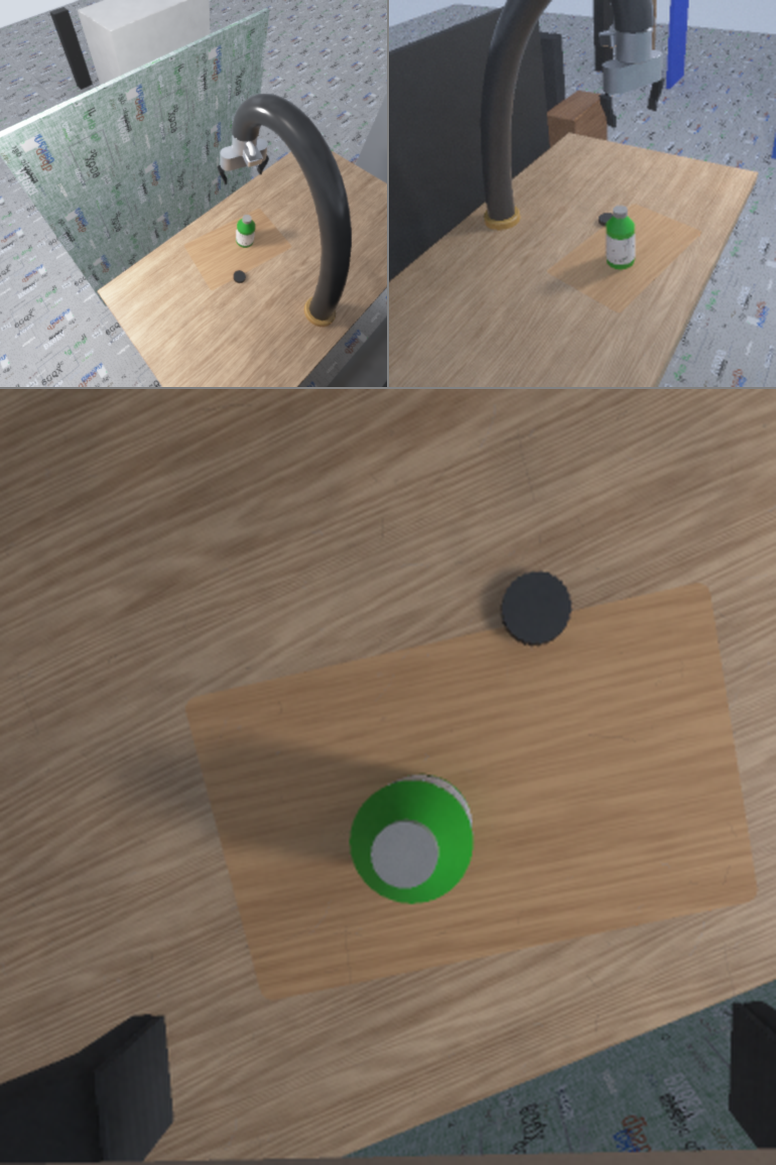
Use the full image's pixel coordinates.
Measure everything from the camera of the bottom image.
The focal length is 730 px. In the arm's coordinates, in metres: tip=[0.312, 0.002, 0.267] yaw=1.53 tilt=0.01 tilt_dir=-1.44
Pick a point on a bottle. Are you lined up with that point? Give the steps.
Bottle: pixel (410, 840)
Spot straight below the gripper: (459, 858)
Gap right in the picture ≈ -0.022 m
Gap up in the picture ≈ 0.014 m
Picture right, in the arm's axes = (cos(yaw), sin(yaw)) = (cos(1.53), sin(1.53)) = (0.041, 0.999)
Picture up, in the arm's axes = (-sin(yaw), cos(yaw)) = (-0.999, 0.041)
Move = gap right * picture right + gap up * picture up = -0.022 * (0.041, 0.999) + 0.014 * (-0.999, 0.041) = (-0.015, -0.021) m
New position = tip + move = (0.312, 0.002) + (-0.015, -0.021) = (0.297, -0.019) m
Distance to move = sqrt((-0.015)^2 + (-0.021)^2) = 0.026 m
Lined up (within 0.02 m)? 0.026 >= 0.02, so no
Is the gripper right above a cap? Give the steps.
Cap: pixel (535, 607)
Spot straight below the gripper: (459, 858)
Gap right in the picture ≈ 0.046 m
Gap up in the picture ≈ 0.136 m
Picture right, in the arm's axes = (cos(yaw), sin(yaw)) = (cos(1.53), sin(1.53)) = (0.041, 0.999)
Picture up, in the arm's axes = (-sin(yaw), cos(yaw)) = (-0.999, 0.041)
Move = gap right * picture right + gap up * picture up = 0.046 * (0.041, 0.999) + 0.136 * (-0.999, 0.041) = (-0.134, 0.052) m
New position = tip + move = (0.312, 0.002) + (-0.134, 0.052) = (0.178, 0.054) m
Distance to move = sqrt((-0.134)^2 + 0.052^2) = 0.144 m
Lined up (within 0.02 m)? 0.144 >= 0.02, so no
